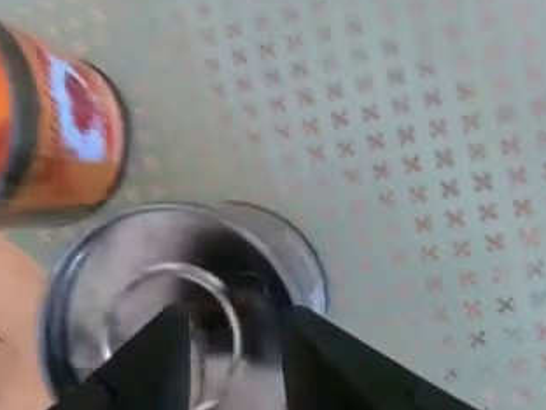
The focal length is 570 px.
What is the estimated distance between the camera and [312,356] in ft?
0.282

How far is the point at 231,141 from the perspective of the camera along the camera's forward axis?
0.771ft

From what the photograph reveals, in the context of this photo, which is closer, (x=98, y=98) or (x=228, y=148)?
(x=98, y=98)

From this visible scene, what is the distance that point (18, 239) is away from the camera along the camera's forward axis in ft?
0.815

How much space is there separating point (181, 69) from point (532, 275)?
0.157 m

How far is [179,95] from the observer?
0.238 metres

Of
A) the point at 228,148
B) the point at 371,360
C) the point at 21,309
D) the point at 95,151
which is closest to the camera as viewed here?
the point at 371,360

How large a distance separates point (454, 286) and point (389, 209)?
37 millimetres

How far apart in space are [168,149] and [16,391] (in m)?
0.267

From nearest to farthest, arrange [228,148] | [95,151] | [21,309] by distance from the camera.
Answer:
[95,151], [228,148], [21,309]

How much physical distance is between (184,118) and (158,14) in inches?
1.77

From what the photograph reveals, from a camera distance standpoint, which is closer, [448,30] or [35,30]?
[448,30]

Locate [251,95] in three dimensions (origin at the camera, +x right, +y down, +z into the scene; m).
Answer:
(-0.010, -0.044, 0.234)

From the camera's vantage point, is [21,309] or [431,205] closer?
[431,205]

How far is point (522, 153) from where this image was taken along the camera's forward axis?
0.726ft

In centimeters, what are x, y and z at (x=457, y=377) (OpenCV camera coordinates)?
(6.8, 6.5, 22.2)

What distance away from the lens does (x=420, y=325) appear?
0.224m

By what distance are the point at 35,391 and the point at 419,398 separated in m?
0.390

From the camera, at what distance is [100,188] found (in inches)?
8.79

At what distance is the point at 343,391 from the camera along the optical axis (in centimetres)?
7.5

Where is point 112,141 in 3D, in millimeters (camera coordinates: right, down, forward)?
(-65, -26, 223)

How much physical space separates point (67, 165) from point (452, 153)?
0.463 feet

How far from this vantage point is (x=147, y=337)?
0.277 feet
